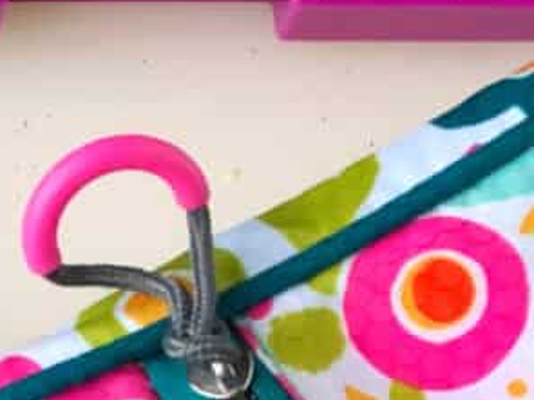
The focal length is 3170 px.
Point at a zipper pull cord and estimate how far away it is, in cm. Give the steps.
Location: (178, 295)
Opposite edges: (71, 152), (247, 388)
Span in pixels = sqrt((247 - 71)^2 + (388 - 152)^2) = 294 px
True span: about 4.7 cm
Distance from the camera = focal length * true span / span in pixels = 3170 * 4.7 / 294 = 50.7 cm
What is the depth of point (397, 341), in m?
0.500
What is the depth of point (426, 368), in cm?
49.9
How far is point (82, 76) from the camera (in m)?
0.604
